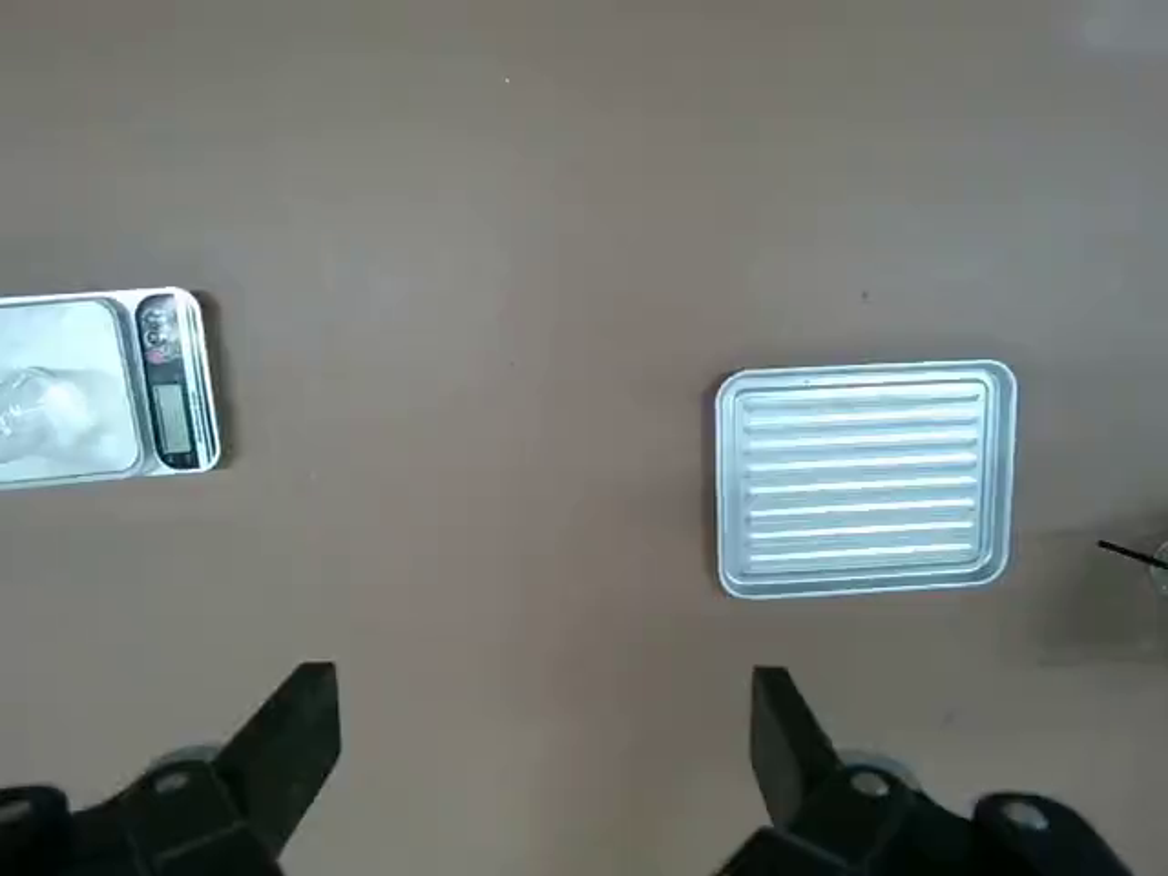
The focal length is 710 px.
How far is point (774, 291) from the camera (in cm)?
58.5
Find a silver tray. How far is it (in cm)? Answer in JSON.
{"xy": [865, 475], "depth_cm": 61.0}
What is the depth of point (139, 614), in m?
0.611
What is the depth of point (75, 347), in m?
0.551
